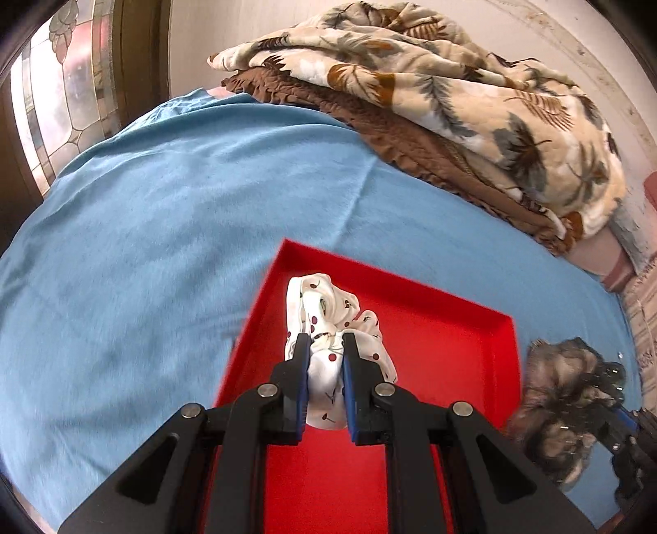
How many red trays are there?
Just one
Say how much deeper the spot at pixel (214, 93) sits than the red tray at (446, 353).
232 millimeters, approximately.
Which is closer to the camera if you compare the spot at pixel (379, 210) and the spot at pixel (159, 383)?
Looks like the spot at pixel (159, 383).
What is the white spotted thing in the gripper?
It looks like a fabric hair scrunchie.
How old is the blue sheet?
Can't tell from the photo
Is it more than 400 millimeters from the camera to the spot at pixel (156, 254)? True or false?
false
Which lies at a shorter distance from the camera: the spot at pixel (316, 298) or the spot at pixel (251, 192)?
That would be the spot at pixel (316, 298).
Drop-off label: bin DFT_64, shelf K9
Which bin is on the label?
DFT_64
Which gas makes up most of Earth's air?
Nitrogen
